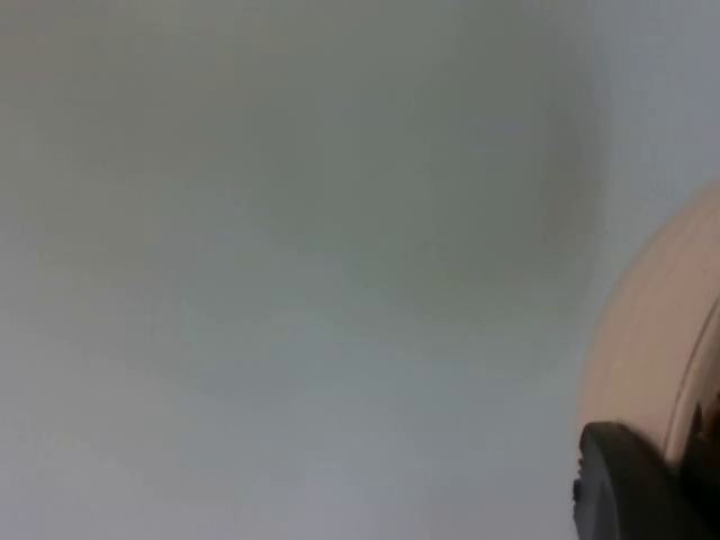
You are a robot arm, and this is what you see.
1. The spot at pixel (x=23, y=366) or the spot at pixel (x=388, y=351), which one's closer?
the spot at pixel (x=23, y=366)
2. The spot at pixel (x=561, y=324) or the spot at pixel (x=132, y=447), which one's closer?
the spot at pixel (x=132, y=447)
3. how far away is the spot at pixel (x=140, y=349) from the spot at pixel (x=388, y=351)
around 8.8 centimetres
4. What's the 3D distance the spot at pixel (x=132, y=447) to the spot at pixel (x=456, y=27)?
around 18.7 centimetres
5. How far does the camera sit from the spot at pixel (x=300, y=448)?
around 24.9 centimetres
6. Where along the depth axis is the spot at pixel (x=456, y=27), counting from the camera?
around 25.7 centimetres
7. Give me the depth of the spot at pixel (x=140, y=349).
around 22.8 centimetres
